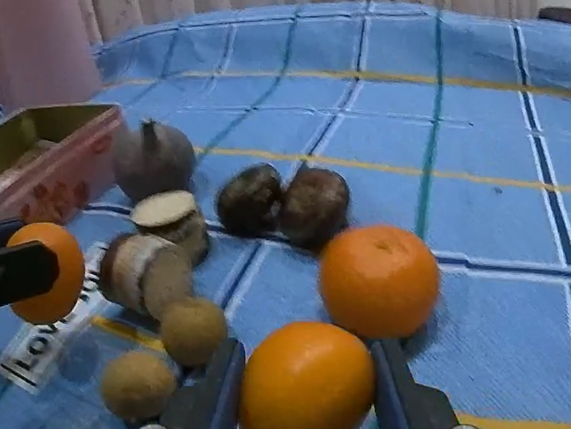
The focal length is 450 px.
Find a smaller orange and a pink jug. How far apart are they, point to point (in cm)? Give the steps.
Smaller orange: at (377, 274), depth ≈ 15.5 cm
Pink jug: at (34, 30), depth ≈ 41.0 cm
Gap across the image ≈ 42.0 cm
Depth gap = 41.0 − 15.5 = 25.5 cm
Distance = √(gap across the image² + depth gap²) = √(42.0² + 25.5²) = 49.1 cm
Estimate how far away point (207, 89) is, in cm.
43.1
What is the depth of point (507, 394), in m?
0.139
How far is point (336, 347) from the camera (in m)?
0.107
